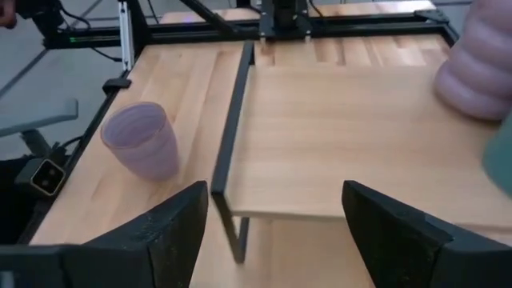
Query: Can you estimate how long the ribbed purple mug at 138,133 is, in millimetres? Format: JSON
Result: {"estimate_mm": 119}
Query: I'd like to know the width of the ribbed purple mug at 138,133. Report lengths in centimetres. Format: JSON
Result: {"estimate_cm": 8.0}
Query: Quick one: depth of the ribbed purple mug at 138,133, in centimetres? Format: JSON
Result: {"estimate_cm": 39.5}
